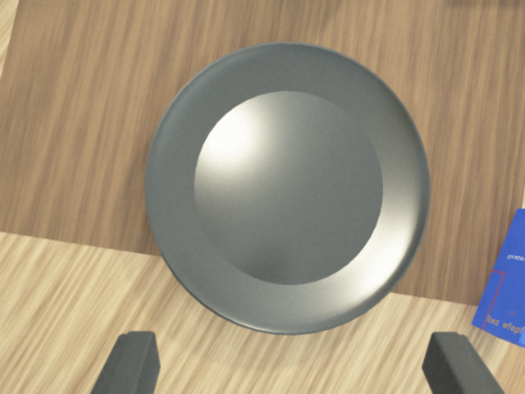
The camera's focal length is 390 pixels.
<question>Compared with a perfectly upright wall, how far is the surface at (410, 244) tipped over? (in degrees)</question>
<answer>65 deg</answer>
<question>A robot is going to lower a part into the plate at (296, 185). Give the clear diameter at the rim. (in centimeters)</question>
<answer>17.3 cm</answer>
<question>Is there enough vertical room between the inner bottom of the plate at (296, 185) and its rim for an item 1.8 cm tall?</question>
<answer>No</answer>
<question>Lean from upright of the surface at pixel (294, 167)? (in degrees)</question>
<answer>90 deg</answer>
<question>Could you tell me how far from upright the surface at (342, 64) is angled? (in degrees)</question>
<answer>65 deg</answer>
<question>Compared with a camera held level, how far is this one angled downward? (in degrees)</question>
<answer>80 deg</answer>
